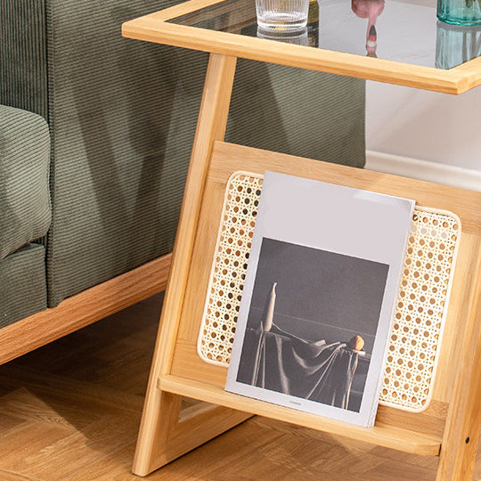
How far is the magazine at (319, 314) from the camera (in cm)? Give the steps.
Endpoints: (339, 185), (297, 409)
Physical span ≈ 29.2 cm
Span in pixels = √((339 − 297)² + (409 − 185)²) = 228 px
Focal length ≈ 2510 px
Distance = focal length × physical span ÷ span in pixels = 2510 × 29.2 ÷ 228 = 321.5 cm
